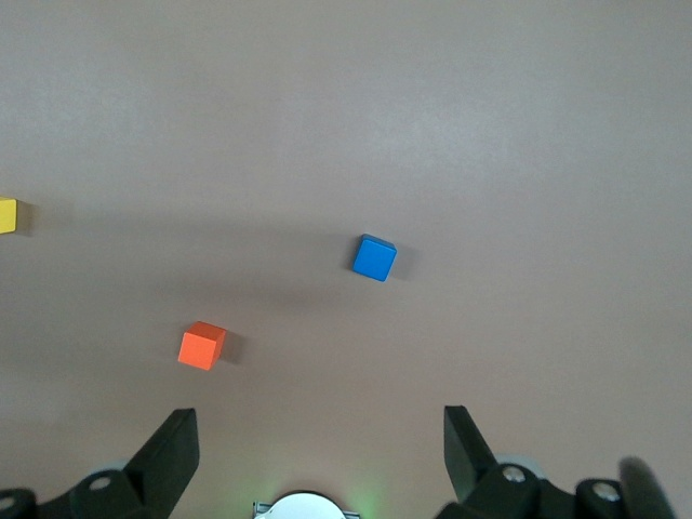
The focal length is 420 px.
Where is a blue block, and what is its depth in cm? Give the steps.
Position in the image: (375, 254)
Opposite edges: (368, 277), (381, 240)
Size in pixels = sqrt((381 - 368)**2 + (277 - 240)**2) = 39 px
True size ~ 5.5 cm
Distance = focal length * true size / size in pixels = 420 * 5.5 / 39 = 59.2 cm
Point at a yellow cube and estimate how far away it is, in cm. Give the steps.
Position in the image: (8, 204)
Opposite edges: (8, 199), (8, 231)
Size in pixels = 231 - 199 = 32 px
True size ~ 4.9 cm
Distance = focal length * true size / size in pixels = 420 * 4.9 / 32 = 64.3 cm
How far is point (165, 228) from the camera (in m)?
0.63
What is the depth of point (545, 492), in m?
0.10
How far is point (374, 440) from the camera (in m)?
0.70
